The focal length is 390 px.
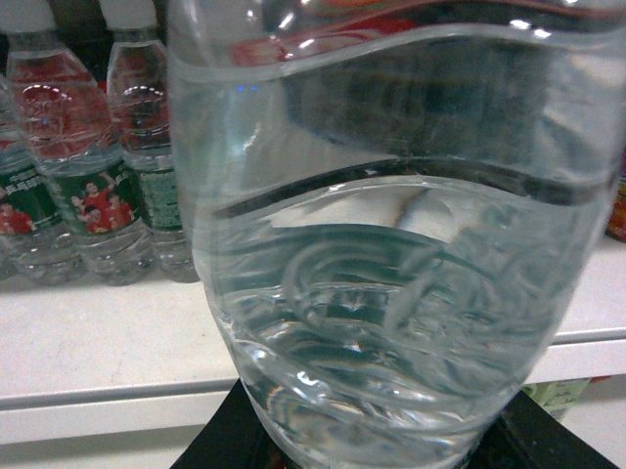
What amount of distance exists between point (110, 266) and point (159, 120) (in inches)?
5.69

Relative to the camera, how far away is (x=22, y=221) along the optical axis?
0.311m

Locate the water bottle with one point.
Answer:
(392, 245)

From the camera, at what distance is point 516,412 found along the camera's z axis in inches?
2.69

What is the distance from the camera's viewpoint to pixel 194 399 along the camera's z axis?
281 millimetres

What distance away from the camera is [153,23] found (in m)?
0.259

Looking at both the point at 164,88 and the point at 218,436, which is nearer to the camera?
the point at 218,436

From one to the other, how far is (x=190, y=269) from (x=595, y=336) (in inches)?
13.53

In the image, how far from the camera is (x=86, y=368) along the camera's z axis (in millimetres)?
291

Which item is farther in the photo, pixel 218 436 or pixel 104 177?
pixel 104 177

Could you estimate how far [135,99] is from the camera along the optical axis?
27.0 centimetres

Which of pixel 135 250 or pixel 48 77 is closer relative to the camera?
pixel 48 77

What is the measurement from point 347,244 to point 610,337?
0.320 meters

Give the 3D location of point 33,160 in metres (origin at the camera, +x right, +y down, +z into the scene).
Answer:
(-0.210, -0.059, 0.285)

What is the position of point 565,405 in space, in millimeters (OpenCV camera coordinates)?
(316, 212, 500)

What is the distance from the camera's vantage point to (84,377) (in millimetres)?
285

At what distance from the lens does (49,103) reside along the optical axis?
26.2cm

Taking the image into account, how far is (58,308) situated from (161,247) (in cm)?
10.6
